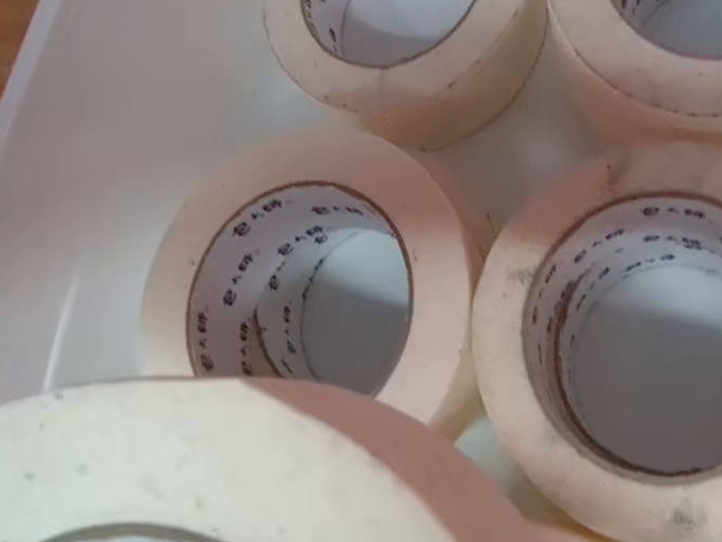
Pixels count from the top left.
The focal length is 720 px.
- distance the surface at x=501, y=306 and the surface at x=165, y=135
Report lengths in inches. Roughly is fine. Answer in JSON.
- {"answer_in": 7}
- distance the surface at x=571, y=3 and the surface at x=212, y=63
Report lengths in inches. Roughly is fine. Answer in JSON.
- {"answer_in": 7}
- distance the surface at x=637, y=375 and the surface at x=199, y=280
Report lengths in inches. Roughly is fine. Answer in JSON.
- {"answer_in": 6}
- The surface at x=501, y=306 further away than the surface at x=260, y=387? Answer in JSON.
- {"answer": true}
